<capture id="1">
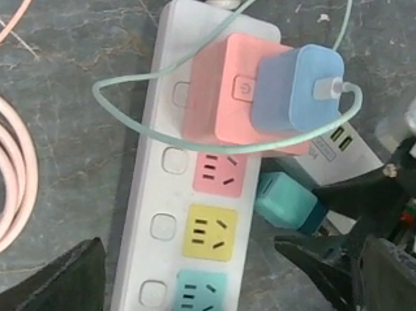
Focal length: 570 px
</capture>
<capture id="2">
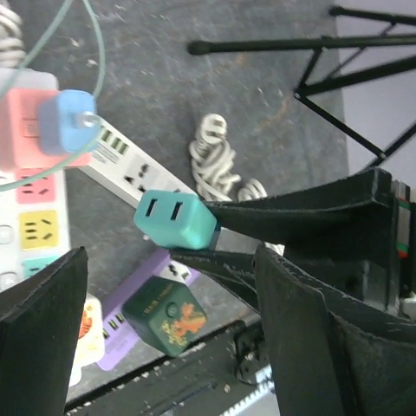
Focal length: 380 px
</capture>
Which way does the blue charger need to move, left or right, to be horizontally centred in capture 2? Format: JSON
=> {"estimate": "right"}
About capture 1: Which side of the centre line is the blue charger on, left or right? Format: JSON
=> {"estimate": "right"}
